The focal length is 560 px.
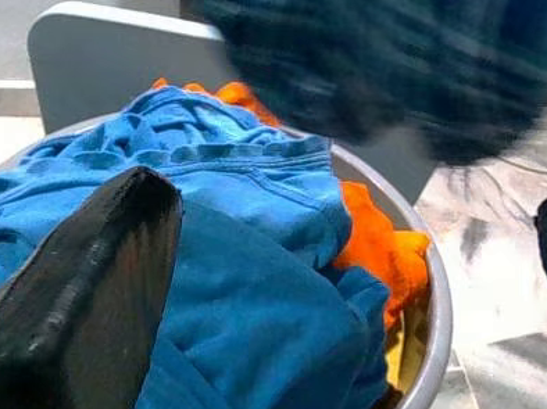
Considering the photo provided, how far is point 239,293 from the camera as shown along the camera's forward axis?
10.33 inches

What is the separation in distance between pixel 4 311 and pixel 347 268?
256mm

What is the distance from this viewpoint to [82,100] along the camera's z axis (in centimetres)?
52.6

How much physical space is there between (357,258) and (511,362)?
0.89 m

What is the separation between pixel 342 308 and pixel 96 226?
0.20 m

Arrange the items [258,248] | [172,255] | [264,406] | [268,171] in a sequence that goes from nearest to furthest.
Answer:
[172,255], [264,406], [258,248], [268,171]

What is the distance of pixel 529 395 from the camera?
1.02m

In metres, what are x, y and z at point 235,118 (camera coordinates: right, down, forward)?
(-0.025, -0.057, 0.375)

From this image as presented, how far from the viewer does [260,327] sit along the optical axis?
253mm

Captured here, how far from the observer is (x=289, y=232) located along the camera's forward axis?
0.30 m

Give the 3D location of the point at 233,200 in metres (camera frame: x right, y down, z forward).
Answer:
(-0.021, -0.002, 0.309)

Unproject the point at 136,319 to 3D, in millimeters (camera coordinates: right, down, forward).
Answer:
(-20, 17, 83)

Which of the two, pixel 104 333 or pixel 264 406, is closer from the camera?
pixel 104 333

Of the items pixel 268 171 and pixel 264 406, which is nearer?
pixel 264 406

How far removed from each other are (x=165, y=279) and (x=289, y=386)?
0.533ft

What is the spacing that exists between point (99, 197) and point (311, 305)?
18.3cm

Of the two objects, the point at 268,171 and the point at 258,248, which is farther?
the point at 268,171

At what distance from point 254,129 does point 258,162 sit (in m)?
0.04

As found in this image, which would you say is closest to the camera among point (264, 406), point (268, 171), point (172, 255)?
point (172, 255)

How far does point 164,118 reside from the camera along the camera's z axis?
0.36 m

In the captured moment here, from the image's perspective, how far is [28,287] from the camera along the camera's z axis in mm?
67

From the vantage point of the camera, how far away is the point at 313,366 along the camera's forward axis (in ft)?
0.82

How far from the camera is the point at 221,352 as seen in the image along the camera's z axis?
24.6 centimetres
